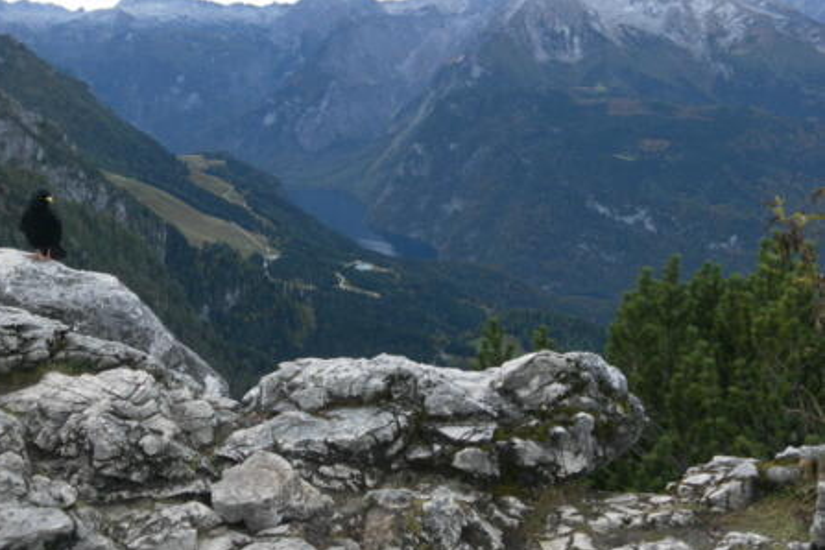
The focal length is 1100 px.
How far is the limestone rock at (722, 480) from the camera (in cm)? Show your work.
Edges: (674, 485), (758, 484)
Actual size ≈ 30.9 cm
Size in pixels = sqrt((758 - 674)^2 + (485 - 484)^2) = 84 px
Distance from the camera = focal length * actual size / size in pixels = 1100 * 30.9 / 84 = 404.6 cm
